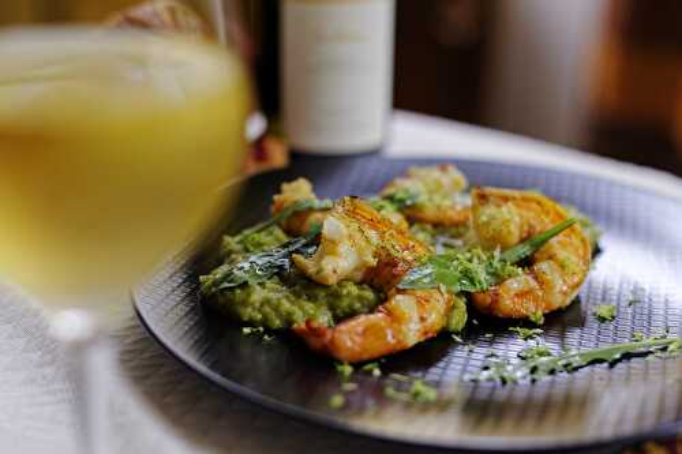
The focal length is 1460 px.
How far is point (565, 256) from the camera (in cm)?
58.0
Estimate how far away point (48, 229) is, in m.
0.320
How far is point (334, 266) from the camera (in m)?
0.535
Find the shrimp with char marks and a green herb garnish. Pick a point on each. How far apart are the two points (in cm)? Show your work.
Shrimp with char marks: at (378, 269), depth ≈ 54.8 cm
Green herb garnish: at (476, 266), depth ≈ 56.3 cm
Gap across the image ≈ 3.8 cm
Depth gap = 56.3 - 54.8 = 1.5 cm
Straight-line distance = √(gap across the image² + depth gap²) = √(3.8² + 1.5²) = 4.1 cm
